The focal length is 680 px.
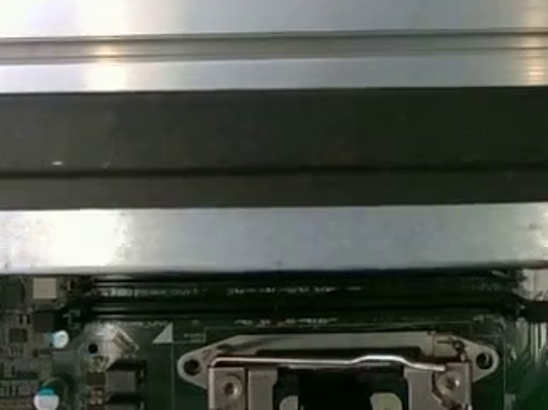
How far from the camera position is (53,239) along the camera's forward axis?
0.230 ft

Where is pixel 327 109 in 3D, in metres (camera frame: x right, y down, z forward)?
(0.005, -0.010, 0.067)

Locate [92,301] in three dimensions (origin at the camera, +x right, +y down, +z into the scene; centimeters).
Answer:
(-5.7, 3.0, 21.9)

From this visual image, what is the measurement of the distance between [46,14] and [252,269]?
20.4cm

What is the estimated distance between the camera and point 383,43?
0.794 feet

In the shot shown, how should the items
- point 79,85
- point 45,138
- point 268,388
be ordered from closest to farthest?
1. point 45,138
2. point 268,388
3. point 79,85

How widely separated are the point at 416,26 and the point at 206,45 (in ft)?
0.251

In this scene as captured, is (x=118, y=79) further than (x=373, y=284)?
Yes

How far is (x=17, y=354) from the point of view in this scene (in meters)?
0.223

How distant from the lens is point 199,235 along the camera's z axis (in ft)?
0.229

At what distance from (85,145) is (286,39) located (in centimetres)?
18.5

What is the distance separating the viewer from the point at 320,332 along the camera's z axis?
219mm

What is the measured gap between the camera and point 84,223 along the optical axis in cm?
7.0

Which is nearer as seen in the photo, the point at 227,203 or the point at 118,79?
the point at 227,203

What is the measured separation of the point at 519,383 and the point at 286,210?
0.591ft

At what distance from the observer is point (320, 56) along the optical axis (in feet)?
0.795

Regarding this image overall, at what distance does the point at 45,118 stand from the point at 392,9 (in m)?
0.194

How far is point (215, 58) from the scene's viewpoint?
0.799 feet

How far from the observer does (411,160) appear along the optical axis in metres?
0.068

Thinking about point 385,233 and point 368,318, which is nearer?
point 385,233

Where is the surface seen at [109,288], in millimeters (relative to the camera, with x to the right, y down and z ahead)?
(-50, 25, 210)

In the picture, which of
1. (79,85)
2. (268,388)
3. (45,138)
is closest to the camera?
(45,138)

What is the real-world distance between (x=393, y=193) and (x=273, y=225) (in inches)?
0.50
